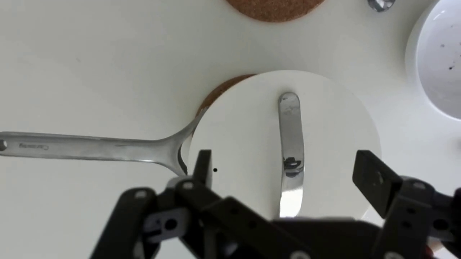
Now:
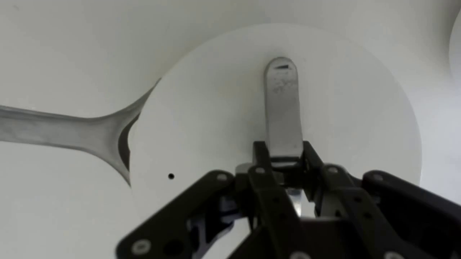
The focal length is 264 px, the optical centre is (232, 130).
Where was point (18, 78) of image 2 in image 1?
[81, 110]
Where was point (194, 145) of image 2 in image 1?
[232, 153]
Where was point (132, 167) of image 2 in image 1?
[191, 171]
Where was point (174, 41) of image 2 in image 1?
[200, 74]
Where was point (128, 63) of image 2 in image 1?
[165, 93]
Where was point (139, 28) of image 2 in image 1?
[173, 65]
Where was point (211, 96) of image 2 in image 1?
[242, 119]
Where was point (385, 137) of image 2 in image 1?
[360, 137]
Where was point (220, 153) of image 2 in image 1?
[250, 157]
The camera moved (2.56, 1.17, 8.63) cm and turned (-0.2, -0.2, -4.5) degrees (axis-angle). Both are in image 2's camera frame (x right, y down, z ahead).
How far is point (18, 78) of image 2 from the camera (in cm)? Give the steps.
In image 1: (81, 110)
Lens distortion: small
Without the rotation = (81, 110) rotated by (0.2, 0.2, 4.5) degrees = (84, 97)
Parallax in x = 84 - 18 = 66 px
Pixels from centre = 84 - 232 = -148 px
Depth = (focal length · move right - pixels from centre · move ahead) / parallax = (264 · 2.56 - (-148) · 8.63) / 66 = (675.84 - (-1277.24)) / 66 = 1953.08 / 66 = 29.6 cm
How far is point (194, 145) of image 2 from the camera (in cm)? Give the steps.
In image 1: (232, 153)
Lens distortion: small
Without the rotation = (232, 153) rotated by (0.2, 0.2, 4.5) degrees = (231, 152)
Parallax in x = 231 - 194 = 37 px
Pixels from centre = 231 - 232 = -1 px
Depth = (focal length · move right - pixels from centre · move ahead) / parallax = (264 · 2.56 - (-1) · 8.63) / 37 = (675.84 - (-8.63)) / 37 = 684.47 / 37 = 18.5 cm
